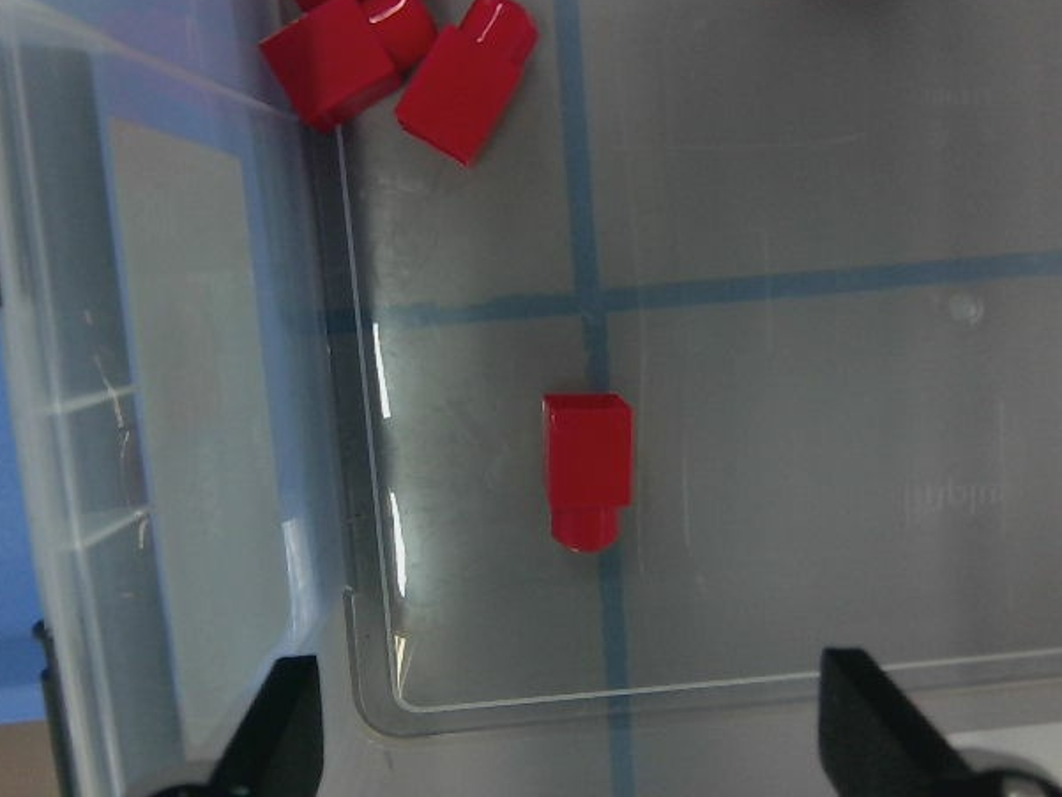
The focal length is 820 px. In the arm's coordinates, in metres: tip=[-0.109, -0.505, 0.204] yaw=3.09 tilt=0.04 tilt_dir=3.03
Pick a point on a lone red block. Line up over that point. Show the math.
Lone red block: at (589, 465)
Going straight down, the gripper lands at: (516, 465)
Error right in the image ≈ 0.025 m
Error up in the image ≈ 0.008 m
Image right, in the arm's axes = (cos(yaw), sin(yaw)) = (cos(3.09), sin(3.09)) = (-0.999, 0.052)
Image up, in the arm's axes = (-sin(yaw), cos(yaw)) = (-0.052, -0.999)
Move = error right · image right + error up · image up = 0.025 · (-0.999, 0.052) + 0.008 · (-0.052, -0.999) = (-0.025, -0.007) m
New position = tip + move = (-0.109, -0.505) + (-0.025, -0.007) = (-0.134, -0.512) m
Distance to move = √((-0.025)² + (-0.007)²) = 0.026 m
Lined up before the move (within 0.02 m)? 0.026 ≥ 0.02, so no
